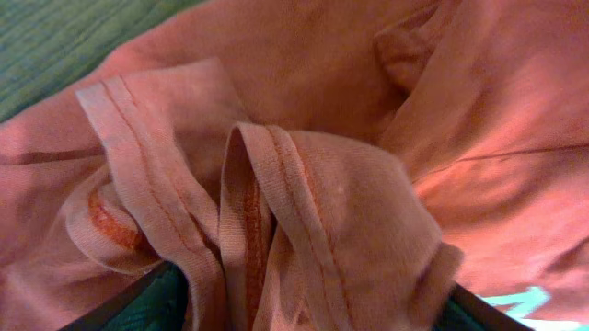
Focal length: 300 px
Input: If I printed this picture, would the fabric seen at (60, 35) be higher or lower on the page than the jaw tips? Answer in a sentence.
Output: The fabric seen at (60, 35) is higher in the picture.
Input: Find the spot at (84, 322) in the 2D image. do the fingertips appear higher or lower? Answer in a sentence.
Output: In the 2D image, the fingertips appear higher than the spot at (84, 322).
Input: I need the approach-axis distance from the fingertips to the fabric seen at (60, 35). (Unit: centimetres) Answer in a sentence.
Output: In the pointing direction, the distance still to close between the jaws and the fabric seen at (60, 35) is 7.8 cm.
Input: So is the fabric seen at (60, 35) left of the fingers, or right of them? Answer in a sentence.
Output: To grasp the fabric seen at (60, 35), the jaws have to slide left.
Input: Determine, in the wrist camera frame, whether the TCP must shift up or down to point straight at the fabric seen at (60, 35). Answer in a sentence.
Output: Judging by the wrist camera, the tool tip reaches alignment with the fabric seen at (60, 35) by moving up.
